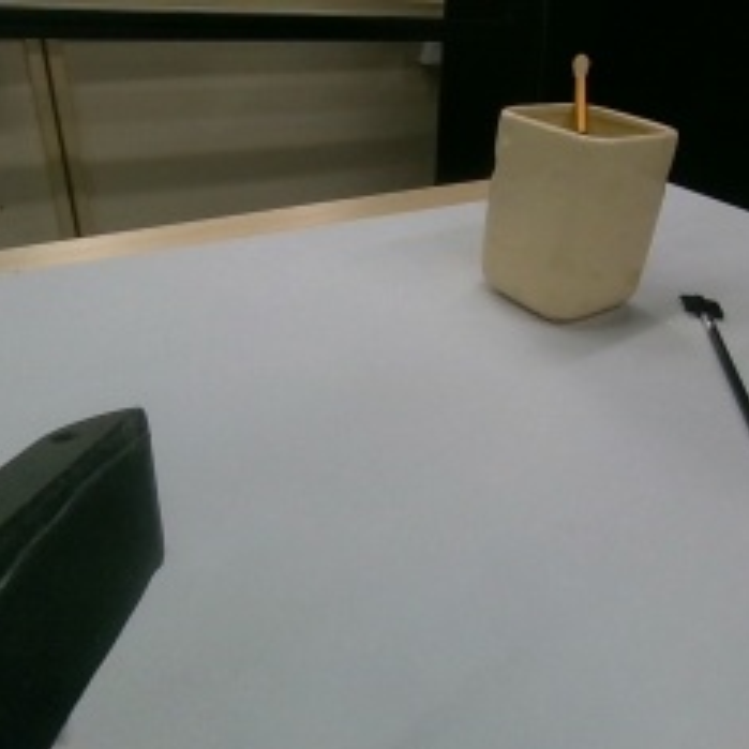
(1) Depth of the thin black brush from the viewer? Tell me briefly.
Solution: It's roughly 39.4 cm from the lens.
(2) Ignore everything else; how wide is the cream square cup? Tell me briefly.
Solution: I'd say 9.9 cm.
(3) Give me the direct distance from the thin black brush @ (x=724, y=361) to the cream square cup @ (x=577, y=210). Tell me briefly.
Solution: They're about 12.0 cm apart.
